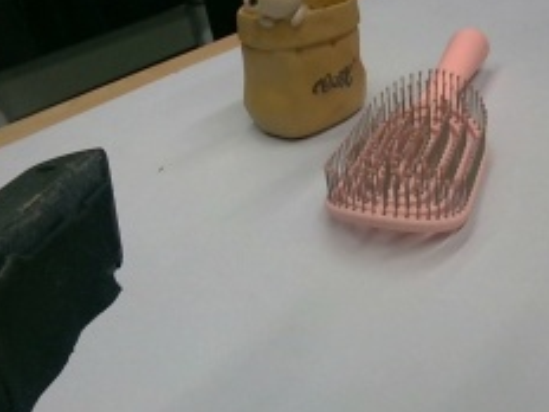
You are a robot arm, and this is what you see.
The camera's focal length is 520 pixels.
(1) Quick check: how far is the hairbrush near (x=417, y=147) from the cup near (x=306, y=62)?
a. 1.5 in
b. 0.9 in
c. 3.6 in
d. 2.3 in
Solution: c.
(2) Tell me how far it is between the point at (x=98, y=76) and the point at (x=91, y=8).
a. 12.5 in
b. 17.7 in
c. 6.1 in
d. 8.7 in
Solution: d.
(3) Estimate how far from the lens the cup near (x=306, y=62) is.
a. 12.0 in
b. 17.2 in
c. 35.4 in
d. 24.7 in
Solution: a.
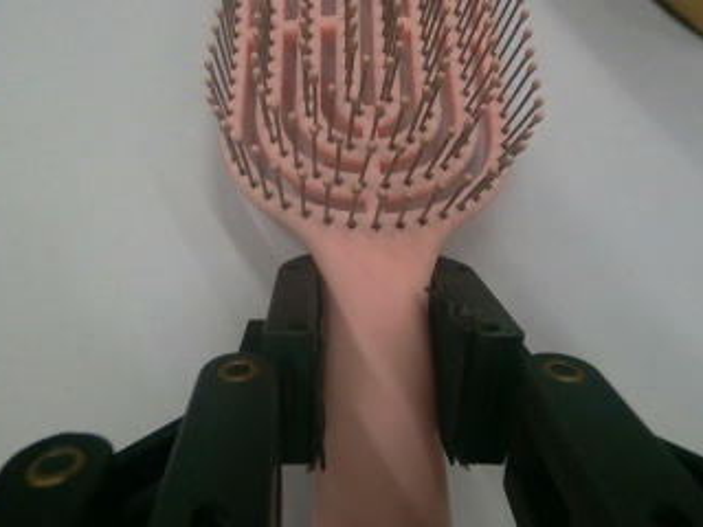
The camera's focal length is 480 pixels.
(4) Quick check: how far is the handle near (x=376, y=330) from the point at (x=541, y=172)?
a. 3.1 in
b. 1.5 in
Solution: a.
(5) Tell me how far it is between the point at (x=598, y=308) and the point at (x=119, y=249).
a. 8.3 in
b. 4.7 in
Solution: b.
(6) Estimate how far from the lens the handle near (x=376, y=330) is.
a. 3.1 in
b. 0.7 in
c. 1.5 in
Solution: a.
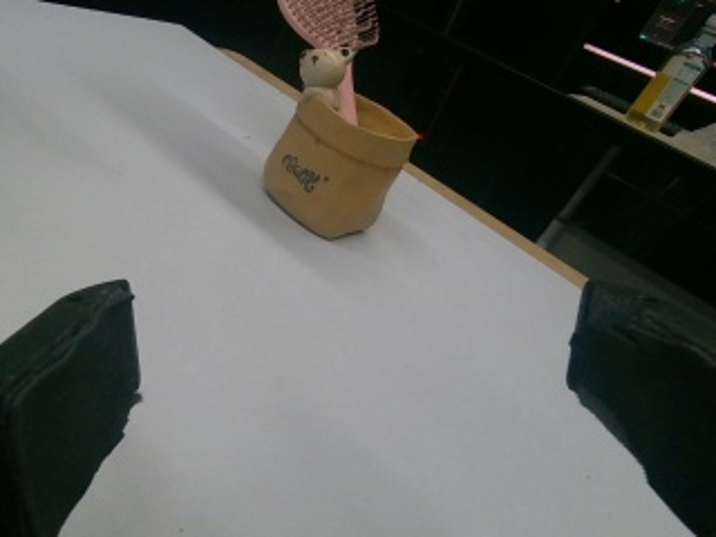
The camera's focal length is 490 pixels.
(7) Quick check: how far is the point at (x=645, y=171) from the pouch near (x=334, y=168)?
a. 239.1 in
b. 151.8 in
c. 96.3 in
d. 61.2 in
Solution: d.
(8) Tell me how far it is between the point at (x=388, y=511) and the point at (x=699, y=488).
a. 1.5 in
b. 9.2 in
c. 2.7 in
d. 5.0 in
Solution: d.
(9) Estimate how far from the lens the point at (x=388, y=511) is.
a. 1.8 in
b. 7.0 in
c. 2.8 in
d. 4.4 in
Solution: b.
